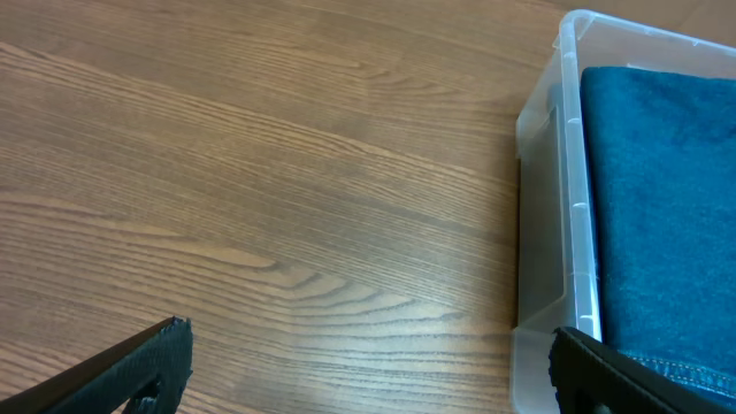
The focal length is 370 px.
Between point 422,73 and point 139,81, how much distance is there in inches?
13.50

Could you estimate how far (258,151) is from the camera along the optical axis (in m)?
0.404

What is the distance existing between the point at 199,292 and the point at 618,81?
423mm

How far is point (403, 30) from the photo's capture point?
526 millimetres

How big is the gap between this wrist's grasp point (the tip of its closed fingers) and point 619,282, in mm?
233

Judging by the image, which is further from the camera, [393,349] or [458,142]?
[458,142]

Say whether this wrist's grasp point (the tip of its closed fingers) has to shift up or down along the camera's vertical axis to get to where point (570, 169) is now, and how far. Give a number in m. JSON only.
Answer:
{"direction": "up", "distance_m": 0.063}

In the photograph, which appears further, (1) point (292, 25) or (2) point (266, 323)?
(1) point (292, 25)

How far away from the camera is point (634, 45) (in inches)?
15.32

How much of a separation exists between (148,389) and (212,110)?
39.2cm

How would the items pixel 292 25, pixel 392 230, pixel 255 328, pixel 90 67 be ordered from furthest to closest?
pixel 292 25 → pixel 90 67 → pixel 392 230 → pixel 255 328

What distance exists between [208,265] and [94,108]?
8.99 inches

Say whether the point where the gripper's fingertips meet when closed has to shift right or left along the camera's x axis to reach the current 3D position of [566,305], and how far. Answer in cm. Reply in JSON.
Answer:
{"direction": "right", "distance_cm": 13.6}

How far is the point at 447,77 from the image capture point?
0.494 m

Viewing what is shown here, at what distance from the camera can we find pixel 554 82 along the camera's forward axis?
0.350 meters

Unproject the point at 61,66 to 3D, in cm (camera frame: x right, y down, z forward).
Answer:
(-35.1, -16.2, 42.1)

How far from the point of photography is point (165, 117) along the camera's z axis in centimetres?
40.8

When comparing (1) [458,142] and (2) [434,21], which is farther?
(2) [434,21]

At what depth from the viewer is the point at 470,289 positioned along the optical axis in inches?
14.33

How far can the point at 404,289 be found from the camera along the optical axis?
356 mm

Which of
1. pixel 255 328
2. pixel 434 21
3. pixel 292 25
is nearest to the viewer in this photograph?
pixel 255 328

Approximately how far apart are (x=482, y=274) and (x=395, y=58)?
12.00 inches

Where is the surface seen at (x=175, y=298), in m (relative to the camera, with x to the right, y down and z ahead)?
(-0.170, 0.079, 0.325)

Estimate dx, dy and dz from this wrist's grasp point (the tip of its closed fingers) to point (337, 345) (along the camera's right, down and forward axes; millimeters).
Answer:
(-27, 86, 230)

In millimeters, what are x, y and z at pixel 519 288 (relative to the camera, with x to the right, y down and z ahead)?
(148, 79, 369)

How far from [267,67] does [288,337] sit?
0.322 m

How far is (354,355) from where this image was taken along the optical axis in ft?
1.059
